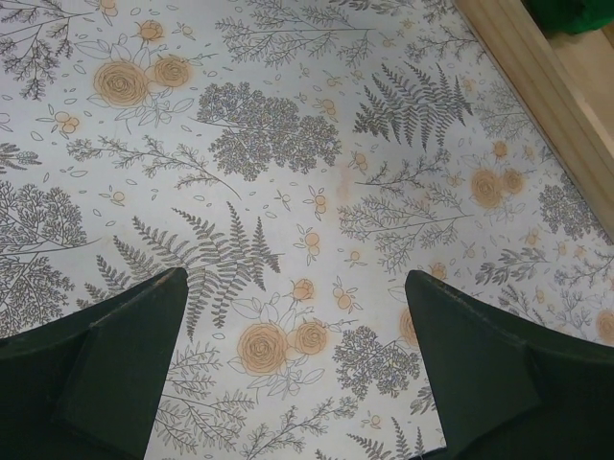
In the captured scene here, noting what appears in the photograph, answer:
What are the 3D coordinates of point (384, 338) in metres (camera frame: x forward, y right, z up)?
(0.331, 0.075, -0.093)

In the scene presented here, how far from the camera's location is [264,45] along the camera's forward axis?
1.131 feet

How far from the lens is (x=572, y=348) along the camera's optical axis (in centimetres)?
7.4

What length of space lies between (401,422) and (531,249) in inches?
9.37

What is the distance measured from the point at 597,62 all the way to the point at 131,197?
2.005 ft

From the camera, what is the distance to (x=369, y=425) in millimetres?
312

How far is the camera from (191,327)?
280 millimetres

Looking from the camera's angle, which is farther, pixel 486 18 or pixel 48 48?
pixel 486 18

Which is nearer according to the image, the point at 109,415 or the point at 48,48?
the point at 109,415

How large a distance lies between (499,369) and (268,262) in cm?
23.7

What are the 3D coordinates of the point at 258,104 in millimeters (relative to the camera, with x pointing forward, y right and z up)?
(332, -36, 114)

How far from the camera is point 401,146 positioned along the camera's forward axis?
37.5cm

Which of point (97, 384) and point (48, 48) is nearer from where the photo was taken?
point (97, 384)

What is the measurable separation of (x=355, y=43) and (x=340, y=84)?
54 millimetres

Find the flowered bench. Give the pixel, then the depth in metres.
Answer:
(288, 144), 0.334 metres

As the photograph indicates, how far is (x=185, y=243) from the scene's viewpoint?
11.41 inches

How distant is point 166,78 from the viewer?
1.013 ft

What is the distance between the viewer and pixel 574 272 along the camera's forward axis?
42.5 centimetres
